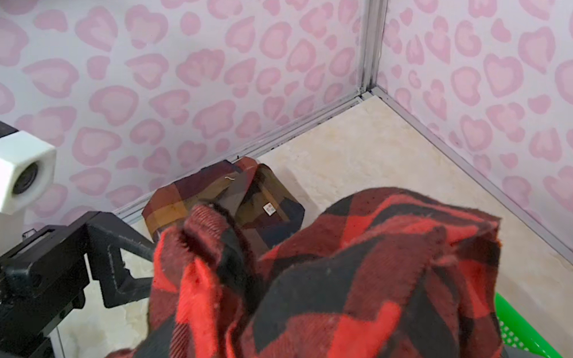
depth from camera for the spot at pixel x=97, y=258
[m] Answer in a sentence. The z-distance from the camera to the spot at pixel x=97, y=258 is 0.291 m.
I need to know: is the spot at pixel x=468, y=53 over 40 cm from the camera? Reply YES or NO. YES
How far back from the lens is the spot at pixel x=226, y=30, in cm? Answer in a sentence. Measured from the camera, the spot at pixel x=226, y=30 is 66.0 cm away.
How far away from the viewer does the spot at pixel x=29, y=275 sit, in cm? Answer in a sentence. The depth of the spot at pixel x=29, y=275 is 24.0 cm.
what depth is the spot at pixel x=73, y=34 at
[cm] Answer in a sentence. In this image, the depth of the spot at pixel x=73, y=34 is roughly 55.0 cm.
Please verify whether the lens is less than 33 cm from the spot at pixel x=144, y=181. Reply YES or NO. NO
